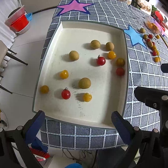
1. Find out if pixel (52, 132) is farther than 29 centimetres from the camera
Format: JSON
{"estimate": false}
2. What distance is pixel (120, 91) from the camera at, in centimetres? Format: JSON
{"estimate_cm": 19.3}
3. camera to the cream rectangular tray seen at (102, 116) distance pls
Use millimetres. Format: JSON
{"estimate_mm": 185}
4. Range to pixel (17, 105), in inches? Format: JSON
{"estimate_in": 28.7}
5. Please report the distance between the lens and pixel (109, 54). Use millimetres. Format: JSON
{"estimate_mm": 196}
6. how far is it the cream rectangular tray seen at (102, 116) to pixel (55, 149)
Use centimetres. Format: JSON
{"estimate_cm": 92.2}
